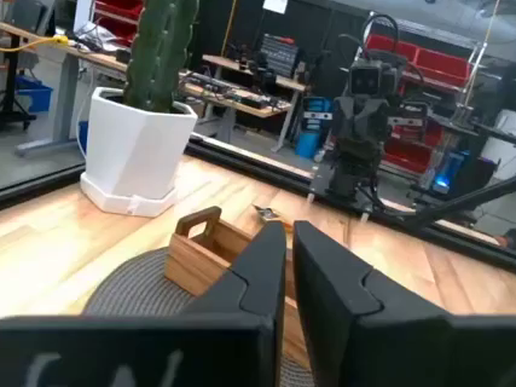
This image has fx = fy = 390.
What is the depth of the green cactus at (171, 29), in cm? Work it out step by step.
Physical size ~ 6.1 cm
Opposite edges: (139, 21), (191, 34)
Size in the image = sqrt((191 - 139)**2 + (34 - 21)**2) = 54 px
Depth = focal length * physical size / size in the image = 390 * 6.1 / 54 = 44.1 cm
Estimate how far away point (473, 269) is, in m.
0.67
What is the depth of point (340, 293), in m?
0.07
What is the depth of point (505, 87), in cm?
373.1
